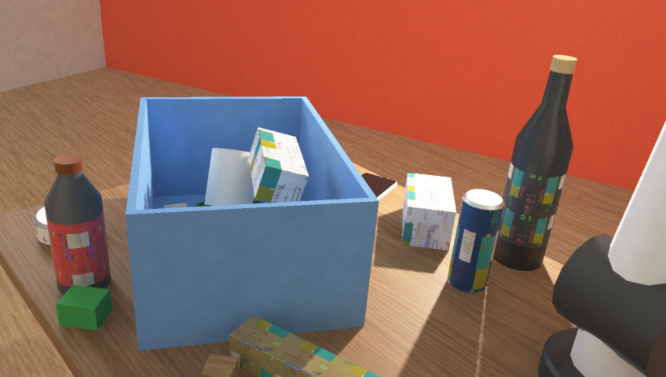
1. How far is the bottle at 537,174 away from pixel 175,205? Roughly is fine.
Best guess: 495 millimeters.
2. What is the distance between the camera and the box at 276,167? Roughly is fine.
Estimated at 709 millimeters.
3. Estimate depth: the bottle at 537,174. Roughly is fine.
777 millimeters, roughly.
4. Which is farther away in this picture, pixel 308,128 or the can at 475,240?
Pixel 308,128 is the farther one.
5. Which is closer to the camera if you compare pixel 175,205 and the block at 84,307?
I'd say the block at 84,307.
